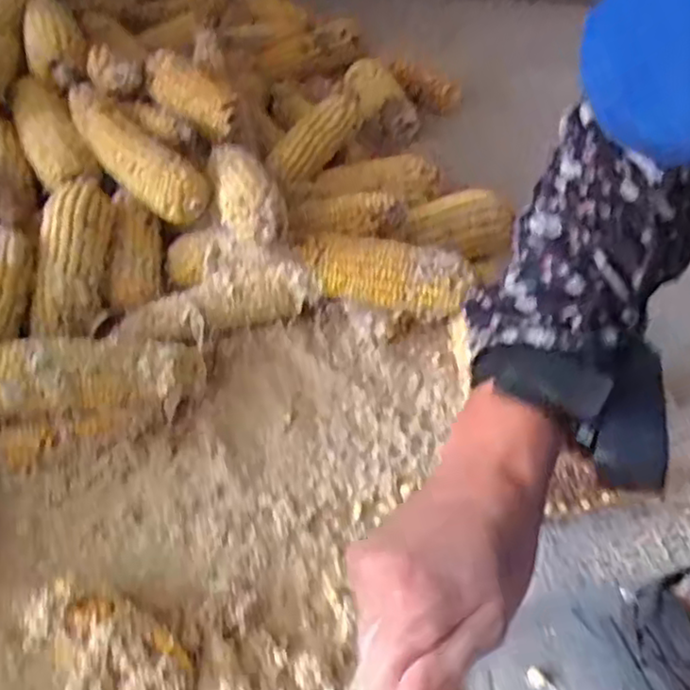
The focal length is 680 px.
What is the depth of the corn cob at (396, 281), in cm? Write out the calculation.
Edge pixels: (296, 249), (474, 287)
Actual size ≈ 15.7 cm
Size in pixels = sqrt((474 - 296)^2 + (287 - 249)^2) = 182 px
Distance = focal length * actual size / size in pixels = 680 * 15.7 / 182 = 58.7 cm
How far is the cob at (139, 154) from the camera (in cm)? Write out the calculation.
Edge pixels: (67, 96), (204, 212)
Actual size ≈ 16.6 cm
Size in pixels = sqrt((204 - 67)^2 + (212 - 96)^2) = 180 px
Distance = focal length * actual size / size in pixels = 680 * 16.6 / 180 = 62.7 cm
